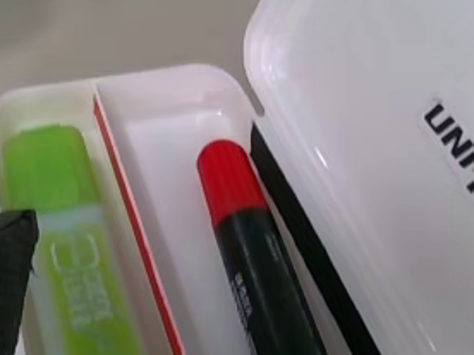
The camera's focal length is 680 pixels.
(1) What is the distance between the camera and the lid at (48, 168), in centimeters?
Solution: 20.8 centimeters.
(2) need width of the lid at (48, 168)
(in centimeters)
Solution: 2.6 centimeters.
